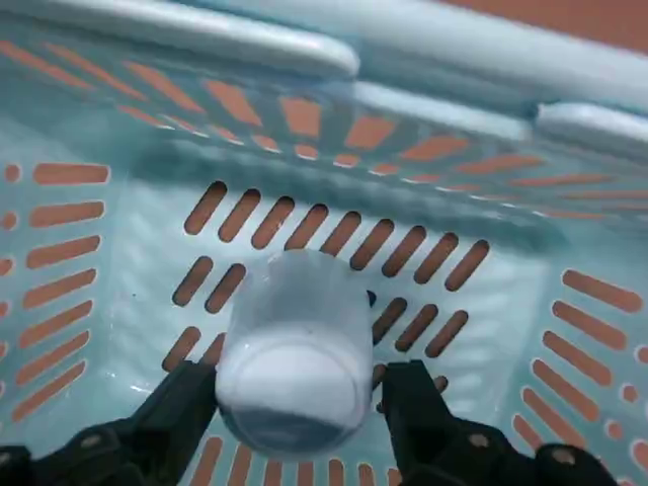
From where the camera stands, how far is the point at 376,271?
217 mm

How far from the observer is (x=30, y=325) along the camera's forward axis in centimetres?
16.0

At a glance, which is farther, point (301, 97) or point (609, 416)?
point (609, 416)

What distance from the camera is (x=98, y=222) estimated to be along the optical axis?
0.627 feet

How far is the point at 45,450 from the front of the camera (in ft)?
0.586

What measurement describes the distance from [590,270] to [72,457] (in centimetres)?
21.5

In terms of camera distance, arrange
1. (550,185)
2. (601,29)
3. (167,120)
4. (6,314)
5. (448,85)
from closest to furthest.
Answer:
(448,85)
(550,185)
(6,314)
(167,120)
(601,29)

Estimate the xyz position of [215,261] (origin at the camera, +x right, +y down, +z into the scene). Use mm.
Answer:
(-61, 8, 214)

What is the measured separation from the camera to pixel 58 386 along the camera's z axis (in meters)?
0.188

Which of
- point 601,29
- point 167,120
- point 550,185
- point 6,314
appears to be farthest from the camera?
point 601,29

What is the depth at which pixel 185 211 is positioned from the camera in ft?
0.683

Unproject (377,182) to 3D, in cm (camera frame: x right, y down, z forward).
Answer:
(2.6, -3.4, 20.7)

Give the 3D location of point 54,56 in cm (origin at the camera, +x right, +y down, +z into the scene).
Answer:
(-6.2, -4.3, 8.8)

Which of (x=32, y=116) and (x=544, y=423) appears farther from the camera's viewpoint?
(x=544, y=423)

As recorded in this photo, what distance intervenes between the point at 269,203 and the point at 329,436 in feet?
0.403

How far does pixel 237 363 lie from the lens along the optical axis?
0.394ft

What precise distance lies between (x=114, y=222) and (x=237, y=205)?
6.4cm

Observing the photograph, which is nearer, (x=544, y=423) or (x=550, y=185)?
(x=550, y=185)

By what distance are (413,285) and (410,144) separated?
0.128 m

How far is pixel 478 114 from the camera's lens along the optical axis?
7.0cm

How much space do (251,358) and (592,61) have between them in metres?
0.107

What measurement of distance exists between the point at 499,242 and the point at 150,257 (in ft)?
0.628

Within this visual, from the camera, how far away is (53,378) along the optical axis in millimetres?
182
